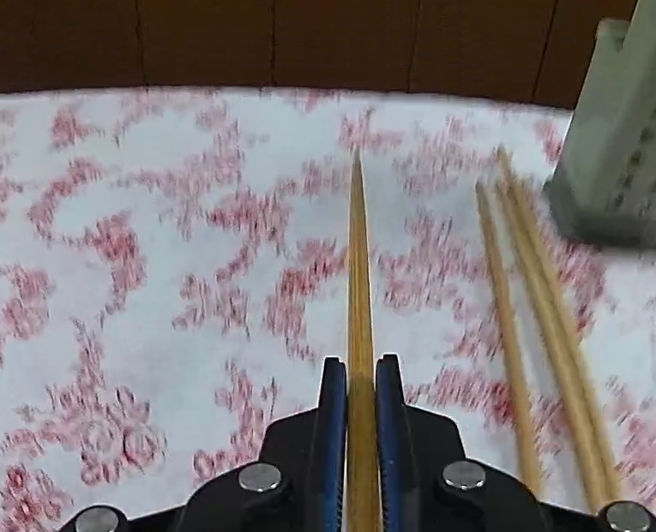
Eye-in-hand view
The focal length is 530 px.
### pixel x=198, y=393 or pixel x=239, y=227 nearer to camera
Pixel x=198, y=393

### From where this photo was taken, how far away is pixel x=279, y=176? Roughly is fine.
286 millimeters

### Which of pixel x=42, y=213 and pixel x=320, y=56 is at the front, depth-wise?
Pixel x=42, y=213

### Please tell me whether pixel x=176, y=266 or pixel x=437, y=115 is farther from the camera.
Pixel x=437, y=115

### Pixel x=239, y=227 from pixel x=437, y=115, distance? Roughly is fine.
164 millimeters

### how far is pixel x=320, y=56 from pixel x=42, y=213 in real life
Roughly is fine.
1240 millimeters

